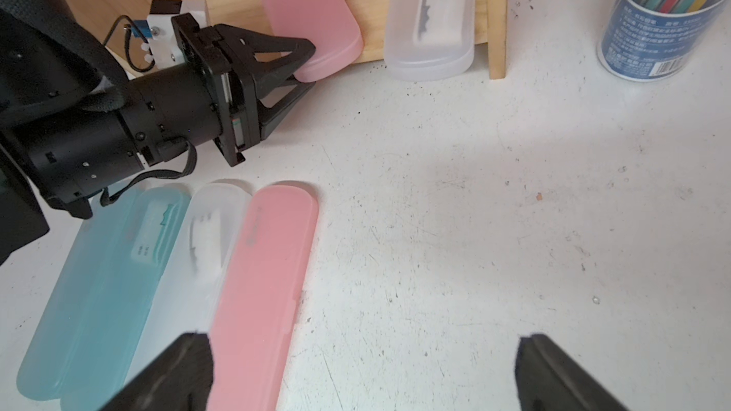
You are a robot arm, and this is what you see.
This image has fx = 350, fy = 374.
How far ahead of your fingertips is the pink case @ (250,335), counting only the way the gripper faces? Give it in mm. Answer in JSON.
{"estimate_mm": 145}

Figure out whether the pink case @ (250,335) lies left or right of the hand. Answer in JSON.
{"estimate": "left"}

